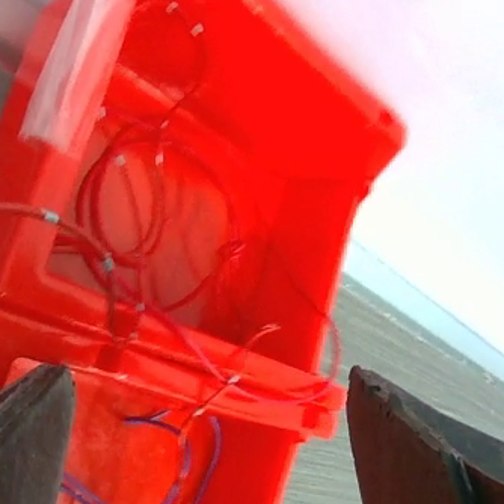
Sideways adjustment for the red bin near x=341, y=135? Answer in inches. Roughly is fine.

Right by 2 in

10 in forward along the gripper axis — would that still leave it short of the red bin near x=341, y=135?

No

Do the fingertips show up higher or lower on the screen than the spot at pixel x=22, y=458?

Higher

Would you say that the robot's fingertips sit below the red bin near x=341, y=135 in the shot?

Yes

